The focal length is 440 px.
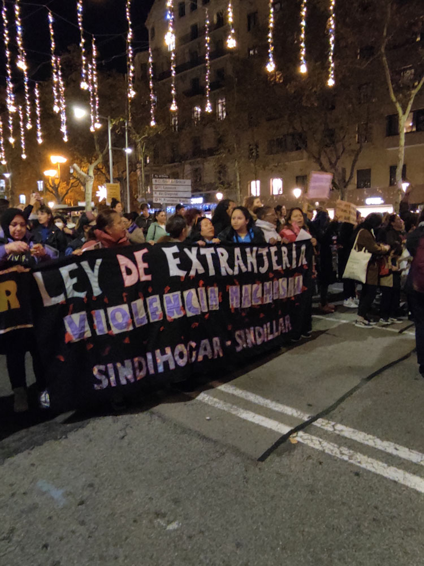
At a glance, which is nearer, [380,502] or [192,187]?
[380,502]

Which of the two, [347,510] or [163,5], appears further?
[163,5]

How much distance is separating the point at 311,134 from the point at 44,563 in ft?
89.4

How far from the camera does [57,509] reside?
2723mm

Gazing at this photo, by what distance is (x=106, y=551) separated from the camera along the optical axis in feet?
7.82

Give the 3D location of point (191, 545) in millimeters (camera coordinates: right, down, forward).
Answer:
(-110, 1441, 2416)

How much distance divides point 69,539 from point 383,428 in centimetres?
258

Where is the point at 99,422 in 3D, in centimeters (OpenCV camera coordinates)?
(-99, 122, 384)

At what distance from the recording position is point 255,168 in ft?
112

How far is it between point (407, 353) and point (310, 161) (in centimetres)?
3028

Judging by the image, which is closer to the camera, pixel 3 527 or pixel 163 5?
pixel 3 527

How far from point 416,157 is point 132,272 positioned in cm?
2905

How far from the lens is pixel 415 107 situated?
27953mm

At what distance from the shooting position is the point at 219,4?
40312 millimetres

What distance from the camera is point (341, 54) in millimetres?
20859

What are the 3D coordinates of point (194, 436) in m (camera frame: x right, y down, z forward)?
(-0.14, 1.26, 3.61)

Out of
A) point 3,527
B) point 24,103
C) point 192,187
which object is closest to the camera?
point 3,527

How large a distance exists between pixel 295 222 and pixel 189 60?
4489cm

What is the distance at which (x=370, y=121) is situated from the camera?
25750 mm

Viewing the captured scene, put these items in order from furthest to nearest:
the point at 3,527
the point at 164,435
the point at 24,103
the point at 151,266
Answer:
1. the point at 24,103
2. the point at 151,266
3. the point at 164,435
4. the point at 3,527

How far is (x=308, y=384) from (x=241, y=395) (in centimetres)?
77

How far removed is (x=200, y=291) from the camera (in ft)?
15.4

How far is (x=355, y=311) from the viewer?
812 cm
